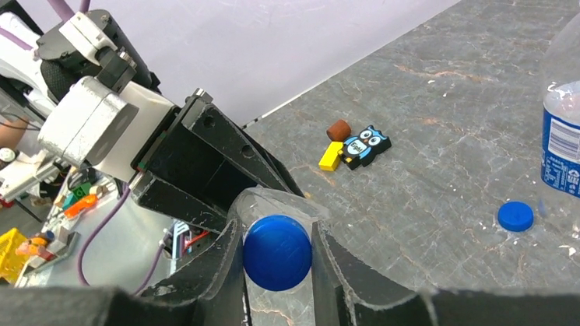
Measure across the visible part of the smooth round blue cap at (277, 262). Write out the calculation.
Real span ≈ 2.9 cm
Endpoints: (277, 215), (277, 290)
Span in pixels = 290 − 215 = 75 px
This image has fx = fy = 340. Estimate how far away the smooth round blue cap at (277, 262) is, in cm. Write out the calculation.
Distance = focal length × real span / span in pixels = 340 × 2.9 / 75 = 13.1 cm
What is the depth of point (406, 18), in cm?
73.6
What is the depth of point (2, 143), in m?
1.152
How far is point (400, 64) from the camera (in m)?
0.611
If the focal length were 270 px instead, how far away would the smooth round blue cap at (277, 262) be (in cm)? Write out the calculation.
Distance = focal length × real span / span in pixels = 270 × 2.9 / 75 = 10.4 cm
